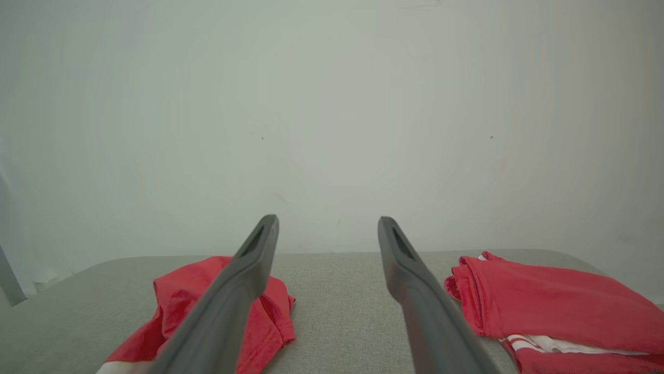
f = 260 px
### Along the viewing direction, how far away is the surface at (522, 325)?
256 millimetres

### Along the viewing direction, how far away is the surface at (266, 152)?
673 millimetres

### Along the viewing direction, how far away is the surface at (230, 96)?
651 millimetres

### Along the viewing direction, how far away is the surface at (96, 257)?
854 millimetres

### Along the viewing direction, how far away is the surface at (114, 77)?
681 millimetres

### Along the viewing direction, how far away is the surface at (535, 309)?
275 millimetres

